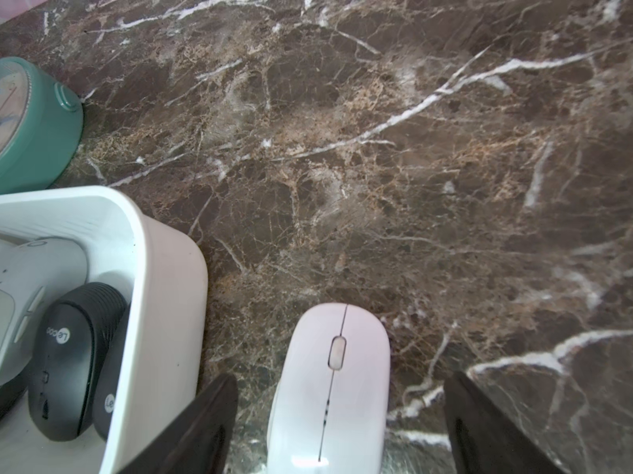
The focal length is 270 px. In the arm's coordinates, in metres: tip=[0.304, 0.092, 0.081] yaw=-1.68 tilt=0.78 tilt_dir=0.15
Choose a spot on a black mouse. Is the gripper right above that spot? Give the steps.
Black mouse: pixel (79, 323)
Where the gripper would land: (358, 369)
Gap right in the picture ≈ -0.186 m
Gap up in the picture ≈ 0.018 m
Picture right, in the arm's axes = (cos(yaw), sin(yaw)) = (cos(-1.68), sin(-1.68)) = (-0.109, -0.994)
Picture up, in the arm's axes = (-sin(yaw), cos(yaw)) = (0.994, -0.109)
Move = gap right × picture right + gap up × picture up = -0.186 × (-0.109, -0.994) + 0.018 × (0.994, -0.109) = (0.038, 0.183) m
Goal = tip + move = (0.304, 0.092) + (0.038, 0.183) = (0.342, 0.275) m
Length of the move = √(0.038² + 0.183²) = 0.187 m
Lined up (within 0.02 m)? 0.187 ≥ 0.02, so no
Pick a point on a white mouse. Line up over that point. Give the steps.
White mouse: pixel (327, 423)
Where the gripper would land: (358, 369)
Gap right in the picture ≈ -0.015 m
Gap up in the picture ≈ -0.023 m
Picture right, in the arm's axes = (cos(yaw), sin(yaw)) = (cos(-1.68), sin(-1.68)) = (-0.109, -0.994)
Picture up, in the arm's axes = (-sin(yaw), cos(yaw)) = (0.994, -0.109)
Move = gap right × picture right + gap up × picture up = -0.015 × (-0.109, -0.994) + (-0.023) × (0.994, -0.109) = (-0.021, 0.017) m
Goal = tip + move = (0.304, 0.092) + (-0.021, 0.017) = (0.283, 0.109) m
Length of the move = √((-0.021)² + 0.017²) = 0.027 m
Lined up already (within 0.02 m)? 0.027 ≥ 0.02, so no
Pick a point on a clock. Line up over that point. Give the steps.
Clock: pixel (21, 114)
Where the gripper would land: (358, 369)
Gap right in the picture ≈ -0.290 m
Gap up in the picture ≈ 0.179 m
Picture right, in the arm's axes = (cos(yaw), sin(yaw)) = (cos(-1.68), sin(-1.68)) = (-0.109, -0.994)
Picture up, in the arm's axes = (-sin(yaw), cos(yaw)) = (0.994, -0.109)
Move = gap right × picture right + gap up × picture up = -0.290 × (-0.109, -0.994) + 0.179 × (0.994, -0.109) = (0.210, 0.269) m
Goal = tip + move = (0.304, 0.092) + (0.210, 0.269) = (0.514, 0.361) m
Length of the move = √(0.210² + 0.269²) = 0.341 m
Lined up already (within 0.02 m)? 0.341 ≥ 0.02, so no
